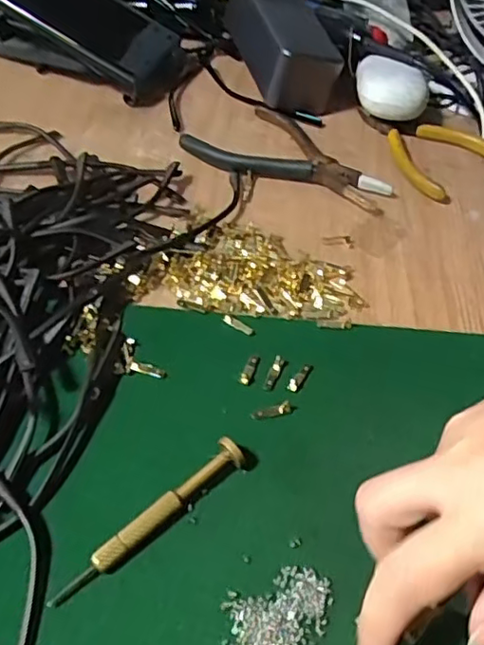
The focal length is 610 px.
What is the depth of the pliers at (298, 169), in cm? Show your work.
Edge pixels: (182, 132), (382, 191)
Actual size parallel to the image plane: about 15.2 cm
Size in the image = sqrt((382 - 182)^2 + (191 - 132)^2) = 209 px
Depth = focal length * actual size / size in the image = 610 * 15.2 / 209 = 44.4 cm
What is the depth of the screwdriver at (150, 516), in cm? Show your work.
Edge pixels: (57, 607), (238, 445)
Actual size parallel to the image plane: about 10.4 cm
Size in the image = sqrt((238 - 57)^2 + (607 - 445)^2) = 243 px
Depth = focal length * actual size / size in the image = 610 * 10.4 / 243 = 26.1 cm
